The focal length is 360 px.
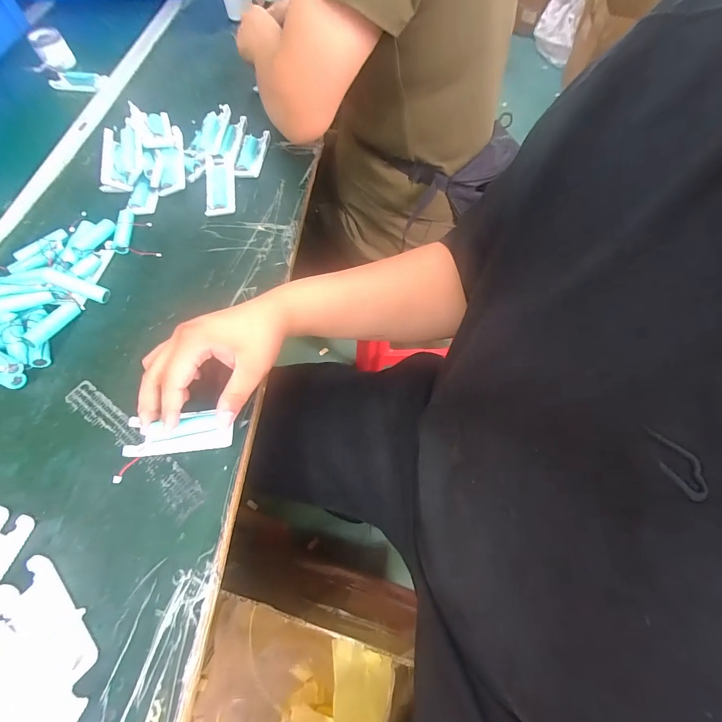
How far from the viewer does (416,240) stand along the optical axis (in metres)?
0.64

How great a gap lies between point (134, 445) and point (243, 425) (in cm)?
10.5

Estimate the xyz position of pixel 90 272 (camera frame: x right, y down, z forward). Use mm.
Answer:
(-347, -113, 460)

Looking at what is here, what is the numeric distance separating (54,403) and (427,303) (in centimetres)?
42.8

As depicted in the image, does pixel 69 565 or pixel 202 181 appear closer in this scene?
pixel 69 565

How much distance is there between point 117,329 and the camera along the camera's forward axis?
427 mm

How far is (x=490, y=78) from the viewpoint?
49.5 cm

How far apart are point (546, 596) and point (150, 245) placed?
0.57m

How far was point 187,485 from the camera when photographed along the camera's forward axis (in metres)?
0.34

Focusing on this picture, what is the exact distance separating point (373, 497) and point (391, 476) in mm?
38

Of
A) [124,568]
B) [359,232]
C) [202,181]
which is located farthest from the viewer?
[359,232]

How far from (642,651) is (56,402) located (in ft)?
1.72

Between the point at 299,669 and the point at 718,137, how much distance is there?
2.429 ft

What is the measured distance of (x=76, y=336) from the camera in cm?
42.4

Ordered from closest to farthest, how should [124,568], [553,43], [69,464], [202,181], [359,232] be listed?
[124,568], [69,464], [202,181], [359,232], [553,43]

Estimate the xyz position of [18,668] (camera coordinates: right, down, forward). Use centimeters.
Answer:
(-26.0, 23.3, 27.1)

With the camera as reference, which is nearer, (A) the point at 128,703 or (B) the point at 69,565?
(A) the point at 128,703

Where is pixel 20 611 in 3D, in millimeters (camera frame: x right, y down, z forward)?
(-277, 204, 290)

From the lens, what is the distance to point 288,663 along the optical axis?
55.5cm

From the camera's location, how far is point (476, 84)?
48.9 centimetres

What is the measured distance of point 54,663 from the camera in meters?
0.27

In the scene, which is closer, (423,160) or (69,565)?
(69,565)

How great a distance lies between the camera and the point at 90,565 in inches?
12.24
